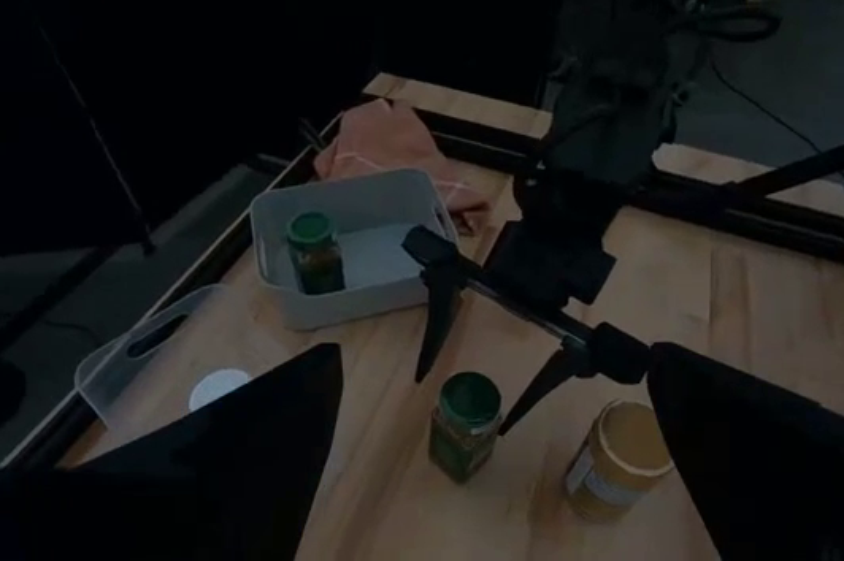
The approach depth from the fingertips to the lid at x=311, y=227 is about 36 centimetres.
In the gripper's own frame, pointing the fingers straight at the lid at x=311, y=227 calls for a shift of 14 centimetres left and 6 centimetres down.
